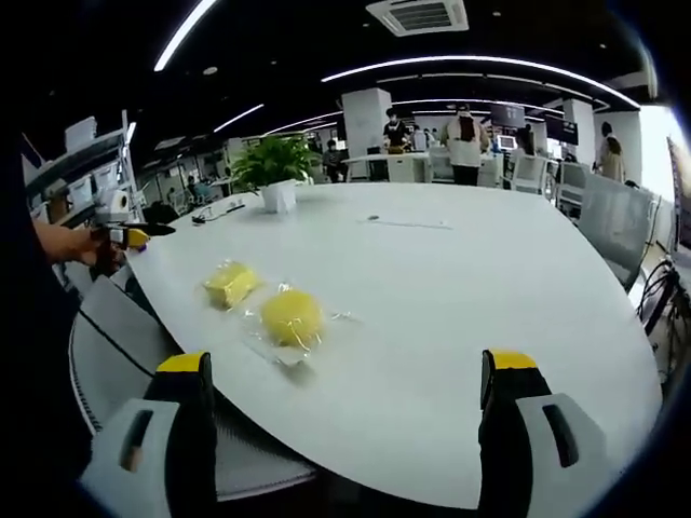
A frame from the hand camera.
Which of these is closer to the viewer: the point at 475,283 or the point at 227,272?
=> point at 475,283
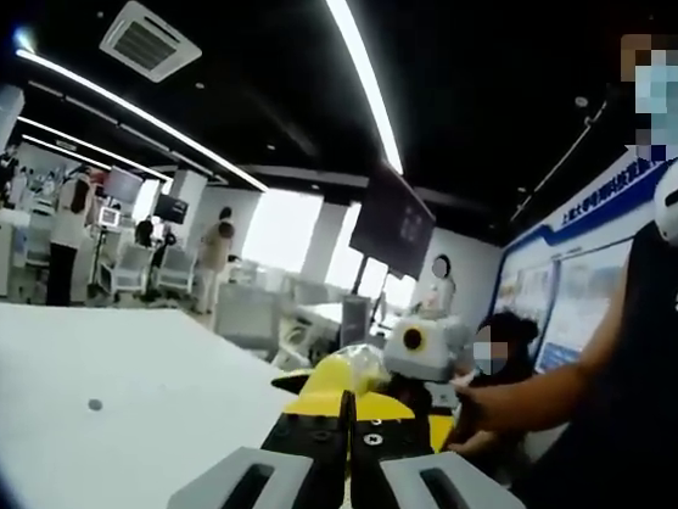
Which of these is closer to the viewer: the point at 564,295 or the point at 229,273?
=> point at 564,295
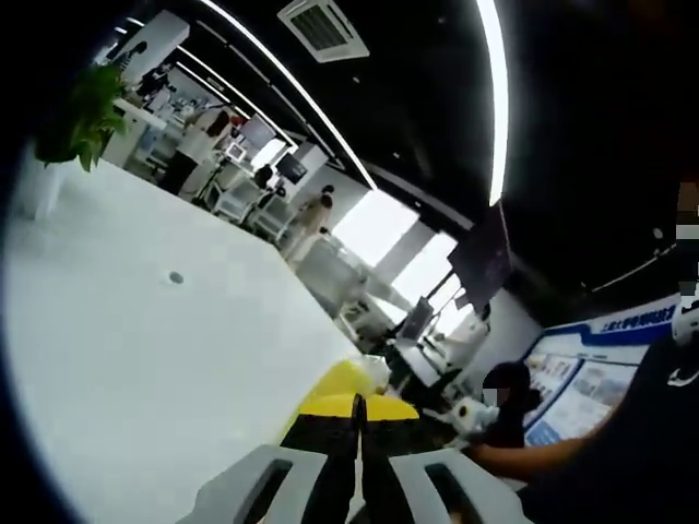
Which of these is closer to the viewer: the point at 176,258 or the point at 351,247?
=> point at 176,258
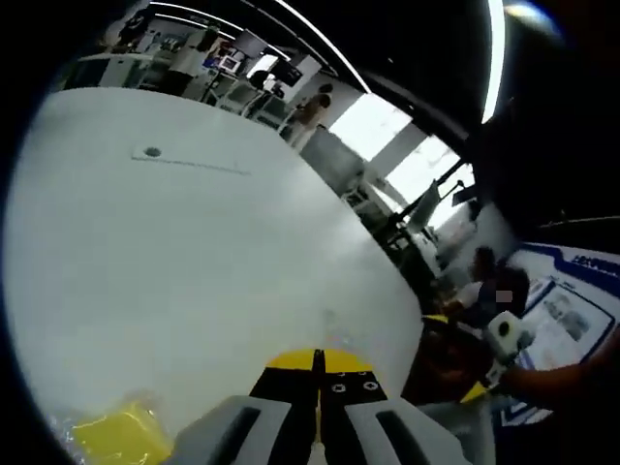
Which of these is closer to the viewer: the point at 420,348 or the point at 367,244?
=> point at 420,348
